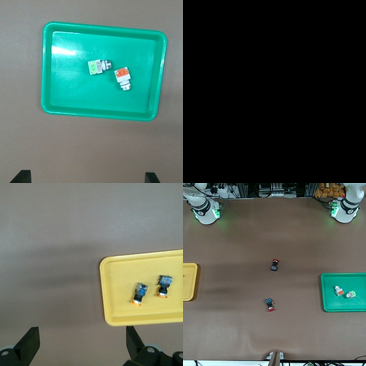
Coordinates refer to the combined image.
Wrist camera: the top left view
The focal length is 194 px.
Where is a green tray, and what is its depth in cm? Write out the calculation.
Position in the image: (69, 88)
Opposite edges: (42, 66), (161, 77)
Size in pixels = sqrt((161 - 42)**2 + (77 - 66)**2) = 120 px
True size ~ 33.7 cm
Depth = focal length * true size / size in pixels = 194 * 33.7 / 120 = 54.5 cm
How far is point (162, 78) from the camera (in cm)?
56.9
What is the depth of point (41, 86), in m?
0.549
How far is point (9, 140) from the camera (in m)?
0.599
